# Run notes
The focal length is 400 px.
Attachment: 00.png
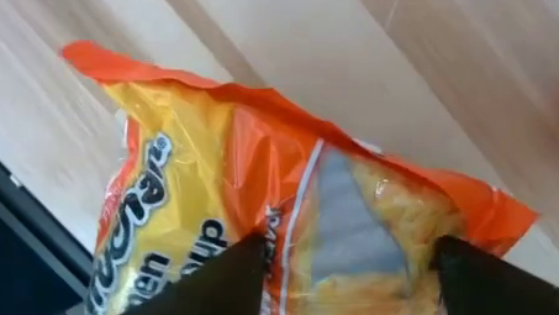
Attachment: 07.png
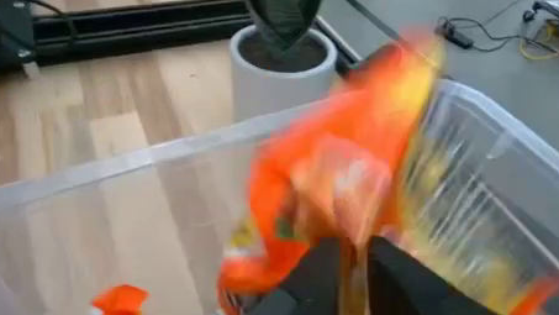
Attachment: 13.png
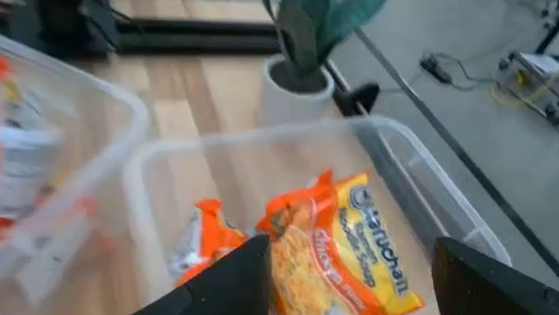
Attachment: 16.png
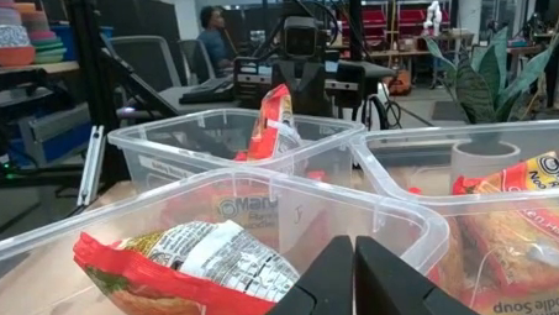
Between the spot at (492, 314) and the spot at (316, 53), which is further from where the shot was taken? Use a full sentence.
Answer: Comparing the spot at (316, 53) with the spot at (492, 314), the object at greater depth is the spot at (316, 53).
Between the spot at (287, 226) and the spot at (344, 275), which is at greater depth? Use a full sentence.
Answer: Between the spot at (287, 226) and the spot at (344, 275), the more distant from the lens is the spot at (287, 226).
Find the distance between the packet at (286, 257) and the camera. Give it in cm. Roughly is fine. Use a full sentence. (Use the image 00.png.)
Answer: Seen from the camera, the packet at (286, 257) lies at a depth of 9 cm.
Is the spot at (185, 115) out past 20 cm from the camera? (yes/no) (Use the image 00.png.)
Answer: No.
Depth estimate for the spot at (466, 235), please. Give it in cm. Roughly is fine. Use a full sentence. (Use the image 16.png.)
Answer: The distance between the lens and the spot at (466, 235) is 23 cm.
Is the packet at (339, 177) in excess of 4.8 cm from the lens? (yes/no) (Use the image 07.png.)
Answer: Yes.
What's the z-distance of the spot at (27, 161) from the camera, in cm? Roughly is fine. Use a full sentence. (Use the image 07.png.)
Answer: The spot at (27, 161) has a depth from the camera of 35 cm.
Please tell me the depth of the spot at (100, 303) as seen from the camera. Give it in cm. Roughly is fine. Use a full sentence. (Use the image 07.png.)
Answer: The spot at (100, 303) sits 17 cm from the camera.
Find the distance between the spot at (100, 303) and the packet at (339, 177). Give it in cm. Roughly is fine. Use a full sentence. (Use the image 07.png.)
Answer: Measured in 3D, the distance from the spot at (100, 303) to the packet at (339, 177) is 13 cm.
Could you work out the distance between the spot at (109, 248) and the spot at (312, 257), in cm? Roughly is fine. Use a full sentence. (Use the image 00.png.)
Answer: From the spot at (109, 248) to the spot at (312, 257) it is 5 cm.
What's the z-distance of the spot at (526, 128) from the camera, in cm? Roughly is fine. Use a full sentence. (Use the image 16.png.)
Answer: The depth at the spot at (526, 128) is 40 cm.
